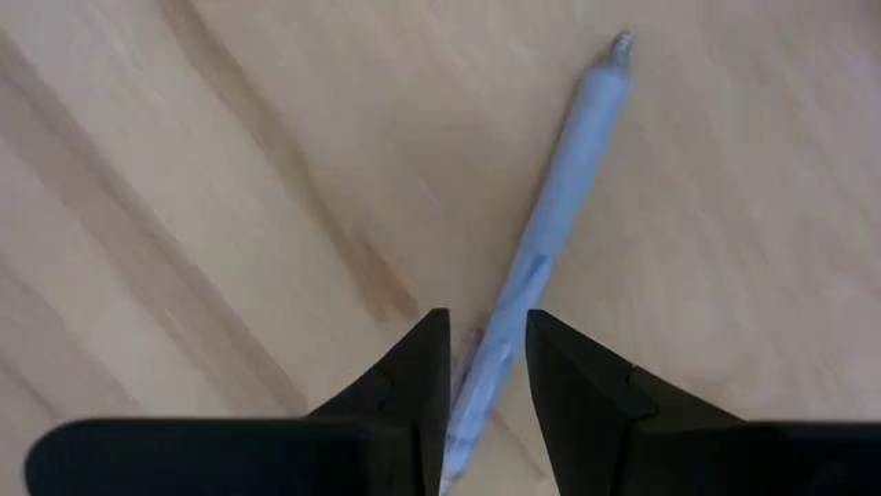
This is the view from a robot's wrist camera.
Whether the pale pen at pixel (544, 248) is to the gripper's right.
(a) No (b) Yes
b

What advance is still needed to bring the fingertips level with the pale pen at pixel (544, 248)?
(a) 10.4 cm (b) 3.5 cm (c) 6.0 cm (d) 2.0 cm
d

